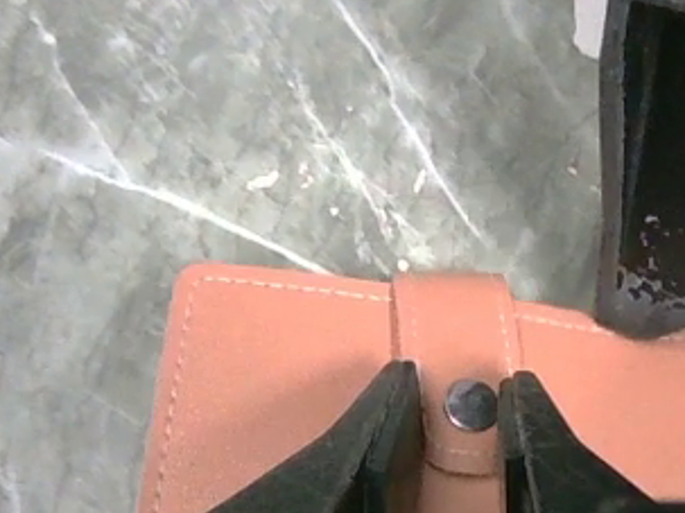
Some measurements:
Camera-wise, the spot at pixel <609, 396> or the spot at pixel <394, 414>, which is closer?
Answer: The spot at pixel <394, 414>
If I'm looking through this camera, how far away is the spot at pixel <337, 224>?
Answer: 18.5 cm
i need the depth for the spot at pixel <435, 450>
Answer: 14.9 cm
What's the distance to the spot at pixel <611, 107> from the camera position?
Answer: 12.5 cm
